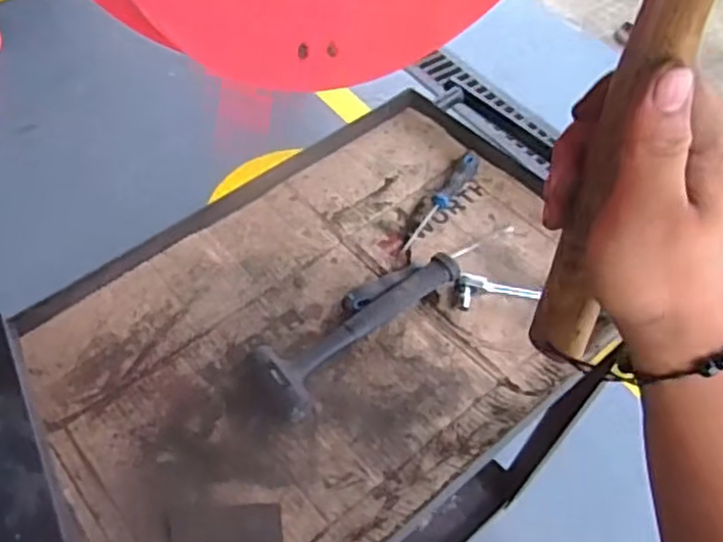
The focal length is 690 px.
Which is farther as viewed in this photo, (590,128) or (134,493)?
(134,493)

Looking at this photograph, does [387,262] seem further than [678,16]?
Yes

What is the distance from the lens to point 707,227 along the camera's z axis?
0.282 metres

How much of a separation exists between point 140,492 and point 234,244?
0.329 meters

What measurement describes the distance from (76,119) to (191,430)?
187.4cm

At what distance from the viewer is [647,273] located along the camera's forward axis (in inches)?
11.46

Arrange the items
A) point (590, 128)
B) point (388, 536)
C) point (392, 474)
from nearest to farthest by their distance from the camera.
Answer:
point (590, 128) < point (388, 536) < point (392, 474)

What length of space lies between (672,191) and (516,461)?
1.215 meters

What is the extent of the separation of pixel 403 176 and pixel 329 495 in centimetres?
45.5

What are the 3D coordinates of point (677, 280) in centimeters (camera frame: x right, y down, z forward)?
(12.7, 0.4, 29.3)

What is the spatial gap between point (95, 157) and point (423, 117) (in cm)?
167.0

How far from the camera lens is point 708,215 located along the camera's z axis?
0.923ft

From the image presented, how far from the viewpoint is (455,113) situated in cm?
105.6

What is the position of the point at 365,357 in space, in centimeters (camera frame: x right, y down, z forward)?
(0.2, 10.1, 80.4)

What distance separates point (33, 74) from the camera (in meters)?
2.211

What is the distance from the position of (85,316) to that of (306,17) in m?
0.593

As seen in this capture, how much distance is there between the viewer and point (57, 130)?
2270mm

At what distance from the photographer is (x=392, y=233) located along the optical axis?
2.993ft

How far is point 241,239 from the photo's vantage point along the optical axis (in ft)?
2.910

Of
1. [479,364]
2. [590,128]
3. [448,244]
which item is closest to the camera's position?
[590,128]

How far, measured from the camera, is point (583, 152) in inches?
12.88

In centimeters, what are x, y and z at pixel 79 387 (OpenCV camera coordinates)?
(-32.1, 13.2, 75.5)

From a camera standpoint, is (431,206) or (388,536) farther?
(431,206)
